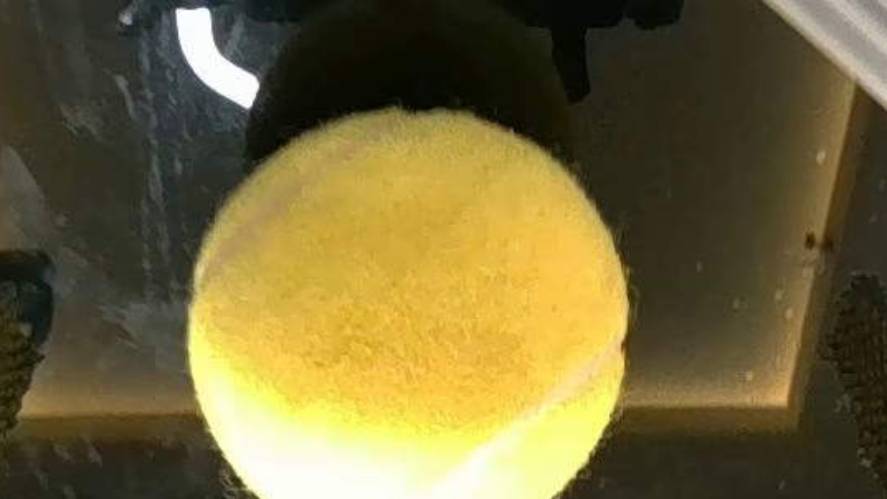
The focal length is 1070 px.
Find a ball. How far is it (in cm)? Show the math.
Pixel: (412, 323)
Endpoints: (188, 313), (622, 349)
Span in the image = sqrt((622 - 188)^2 + (349 - 313)^2) = 435 px
True span: about 6.0 cm
Depth = focal length * true span / span in the image = 1070 * 6.0 / 435 = 14.8 cm
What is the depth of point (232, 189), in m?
0.188
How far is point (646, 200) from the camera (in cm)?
18.4
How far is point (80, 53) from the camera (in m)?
0.175
